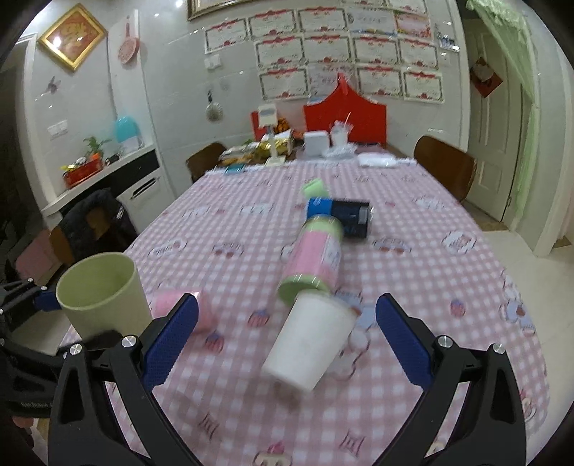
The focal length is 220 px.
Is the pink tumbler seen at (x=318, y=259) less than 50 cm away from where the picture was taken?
Yep
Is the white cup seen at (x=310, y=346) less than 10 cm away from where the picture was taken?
Nope
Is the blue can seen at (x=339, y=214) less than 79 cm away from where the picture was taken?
Yep
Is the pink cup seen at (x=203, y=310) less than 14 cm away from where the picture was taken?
Nope
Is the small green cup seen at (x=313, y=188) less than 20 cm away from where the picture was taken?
Nope
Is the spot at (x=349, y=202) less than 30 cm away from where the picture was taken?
Nope
